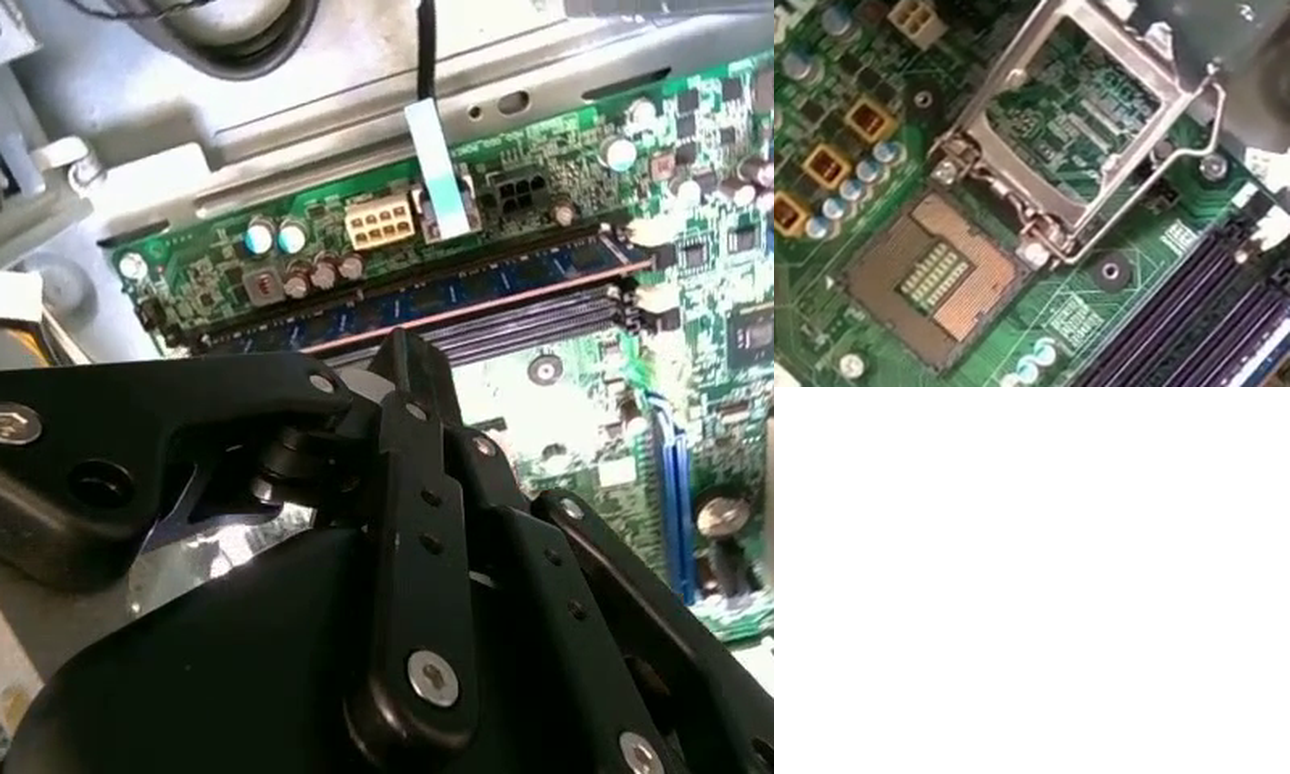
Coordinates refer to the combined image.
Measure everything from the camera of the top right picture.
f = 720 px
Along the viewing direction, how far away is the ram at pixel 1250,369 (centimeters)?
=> It's roughly 19.0 centimeters from the lens.
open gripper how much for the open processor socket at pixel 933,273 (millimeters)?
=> Something like 41 millimeters.
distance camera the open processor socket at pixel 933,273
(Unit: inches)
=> Depth: 8.4 inches.
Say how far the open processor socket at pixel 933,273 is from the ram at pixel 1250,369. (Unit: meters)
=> Estimated: 0.096 meters.
